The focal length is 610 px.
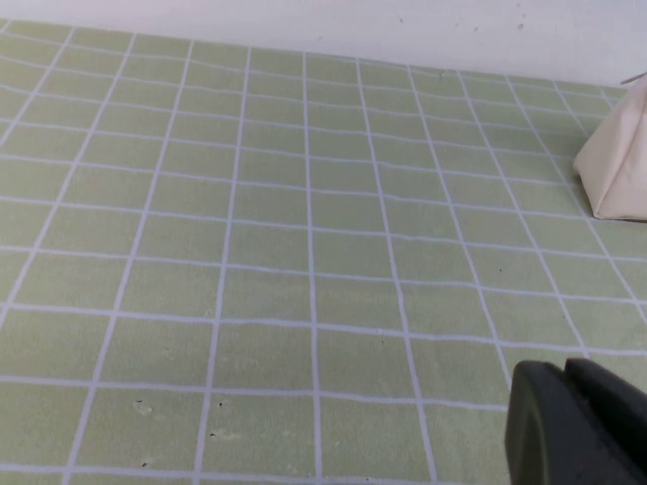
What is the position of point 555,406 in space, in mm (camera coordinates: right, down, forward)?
(35, 22, 92)

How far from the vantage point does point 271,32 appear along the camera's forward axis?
61.1cm

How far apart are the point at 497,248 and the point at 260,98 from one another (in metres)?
0.241

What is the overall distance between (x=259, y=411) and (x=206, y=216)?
15.1 cm

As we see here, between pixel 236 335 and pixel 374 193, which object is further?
pixel 374 193

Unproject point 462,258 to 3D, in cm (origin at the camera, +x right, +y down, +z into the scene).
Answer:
(9.5, 0.1, 41.1)

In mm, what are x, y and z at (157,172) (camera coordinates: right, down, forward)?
(-112, -58, 425)

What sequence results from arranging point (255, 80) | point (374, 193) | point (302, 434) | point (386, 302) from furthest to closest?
1. point (255, 80)
2. point (374, 193)
3. point (386, 302)
4. point (302, 434)

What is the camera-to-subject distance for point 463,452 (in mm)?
298

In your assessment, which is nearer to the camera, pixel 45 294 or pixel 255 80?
pixel 45 294

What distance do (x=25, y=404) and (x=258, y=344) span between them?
0.112m

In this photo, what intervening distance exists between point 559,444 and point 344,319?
26.7 cm

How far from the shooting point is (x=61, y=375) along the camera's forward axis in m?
0.291

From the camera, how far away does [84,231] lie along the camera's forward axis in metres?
0.367

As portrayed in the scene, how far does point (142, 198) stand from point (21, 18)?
29.8cm

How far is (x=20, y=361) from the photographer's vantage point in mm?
294

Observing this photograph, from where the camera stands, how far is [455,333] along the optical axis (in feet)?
1.169

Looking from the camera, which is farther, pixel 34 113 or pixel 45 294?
pixel 34 113

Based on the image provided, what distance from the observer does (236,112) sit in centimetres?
50.5

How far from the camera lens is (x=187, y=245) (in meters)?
0.374

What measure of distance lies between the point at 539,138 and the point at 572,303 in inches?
8.77

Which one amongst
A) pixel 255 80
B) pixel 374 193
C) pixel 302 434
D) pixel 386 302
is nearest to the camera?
pixel 302 434

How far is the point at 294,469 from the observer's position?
0.904ft
